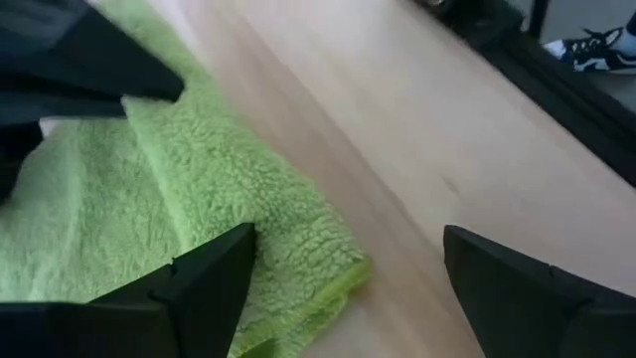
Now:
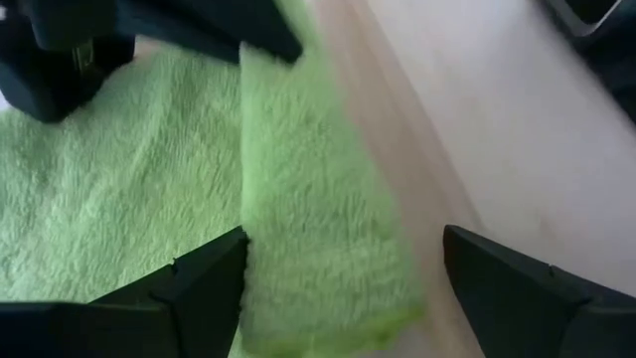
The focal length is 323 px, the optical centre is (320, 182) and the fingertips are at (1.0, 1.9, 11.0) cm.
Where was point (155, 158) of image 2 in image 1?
[88, 229]
